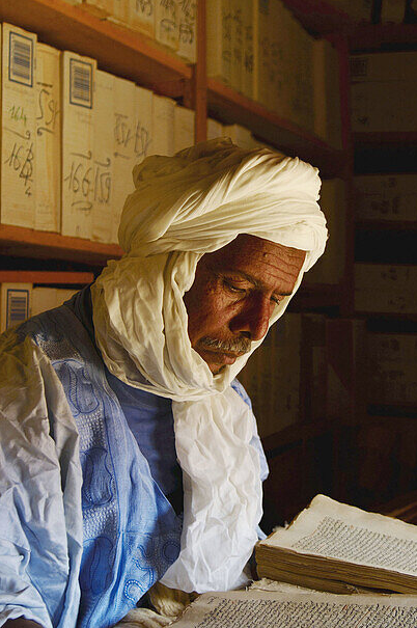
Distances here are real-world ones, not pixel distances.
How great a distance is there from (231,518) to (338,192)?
6.73ft

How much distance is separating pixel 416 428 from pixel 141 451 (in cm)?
218

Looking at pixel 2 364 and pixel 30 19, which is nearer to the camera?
pixel 2 364

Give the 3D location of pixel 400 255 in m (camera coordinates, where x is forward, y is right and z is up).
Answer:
(3.35, 0.74, 0.22)

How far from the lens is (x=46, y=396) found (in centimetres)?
94

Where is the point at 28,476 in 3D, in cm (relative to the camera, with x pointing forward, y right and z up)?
(86, -17, -15)

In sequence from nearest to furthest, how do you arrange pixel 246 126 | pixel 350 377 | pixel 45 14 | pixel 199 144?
pixel 199 144
pixel 45 14
pixel 246 126
pixel 350 377

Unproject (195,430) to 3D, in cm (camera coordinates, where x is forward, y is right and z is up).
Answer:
(110, -2, -14)

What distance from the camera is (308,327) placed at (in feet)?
8.92

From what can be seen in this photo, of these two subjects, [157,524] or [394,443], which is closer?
[157,524]

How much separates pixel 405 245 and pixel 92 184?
200cm

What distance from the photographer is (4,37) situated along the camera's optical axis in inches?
54.3

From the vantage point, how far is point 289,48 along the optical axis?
2.53 meters

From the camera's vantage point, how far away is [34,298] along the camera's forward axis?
5.08ft

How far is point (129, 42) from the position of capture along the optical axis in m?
1.66

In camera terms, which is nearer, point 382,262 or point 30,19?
point 30,19

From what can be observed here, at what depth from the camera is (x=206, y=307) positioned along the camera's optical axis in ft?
3.58

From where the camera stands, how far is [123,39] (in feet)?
5.39

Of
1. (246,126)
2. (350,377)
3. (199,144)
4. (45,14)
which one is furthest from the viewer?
(350,377)

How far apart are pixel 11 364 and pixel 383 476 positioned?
7.29ft

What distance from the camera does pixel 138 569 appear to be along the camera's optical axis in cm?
100

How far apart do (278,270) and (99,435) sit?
313 millimetres

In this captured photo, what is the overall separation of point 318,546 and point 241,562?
14 cm
